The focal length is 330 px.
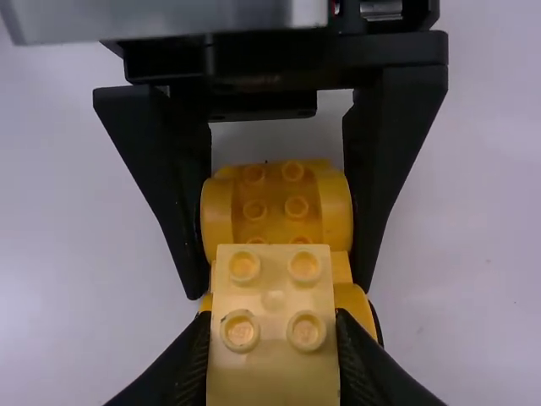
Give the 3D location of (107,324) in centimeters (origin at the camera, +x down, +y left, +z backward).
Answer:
(4.7, 6.6, -13.2)

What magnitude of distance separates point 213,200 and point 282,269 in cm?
3.9

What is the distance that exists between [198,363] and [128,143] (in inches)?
2.55

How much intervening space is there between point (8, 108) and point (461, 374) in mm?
259

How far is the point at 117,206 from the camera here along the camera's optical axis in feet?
0.513

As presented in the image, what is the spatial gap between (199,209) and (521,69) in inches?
7.66

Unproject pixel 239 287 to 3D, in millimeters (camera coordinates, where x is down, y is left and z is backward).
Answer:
(21, 8, -87)

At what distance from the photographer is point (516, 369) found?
0.118 meters

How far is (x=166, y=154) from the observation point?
0.100 metres

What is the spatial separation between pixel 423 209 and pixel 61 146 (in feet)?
0.607

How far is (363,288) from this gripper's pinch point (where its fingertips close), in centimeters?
4.2

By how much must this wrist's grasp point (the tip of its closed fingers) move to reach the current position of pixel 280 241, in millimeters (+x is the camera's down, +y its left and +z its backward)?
(-23, -2, -19)

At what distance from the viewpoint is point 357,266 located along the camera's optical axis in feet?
0.385

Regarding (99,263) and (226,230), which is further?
(99,263)

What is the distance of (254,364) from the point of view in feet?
0.258

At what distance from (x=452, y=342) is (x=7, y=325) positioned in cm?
17.6

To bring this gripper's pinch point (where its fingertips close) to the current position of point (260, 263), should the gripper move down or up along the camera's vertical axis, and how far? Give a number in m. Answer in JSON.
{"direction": "up", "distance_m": 0.020}

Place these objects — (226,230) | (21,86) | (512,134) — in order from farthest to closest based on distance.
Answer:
1. (21,86)
2. (512,134)
3. (226,230)

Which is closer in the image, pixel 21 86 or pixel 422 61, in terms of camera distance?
pixel 422 61

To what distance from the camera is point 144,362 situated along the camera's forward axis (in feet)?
0.410

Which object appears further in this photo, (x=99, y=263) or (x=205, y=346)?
(x=99, y=263)

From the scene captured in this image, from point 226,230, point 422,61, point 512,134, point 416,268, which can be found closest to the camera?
point 422,61

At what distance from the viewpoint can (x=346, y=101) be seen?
179 mm

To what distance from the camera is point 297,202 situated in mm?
116

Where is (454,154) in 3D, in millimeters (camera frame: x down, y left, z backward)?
(-26, -89, -161)

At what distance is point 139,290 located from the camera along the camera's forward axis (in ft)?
0.452

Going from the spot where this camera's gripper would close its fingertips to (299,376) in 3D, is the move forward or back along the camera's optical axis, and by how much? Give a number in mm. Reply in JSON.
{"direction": "back", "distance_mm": 17}
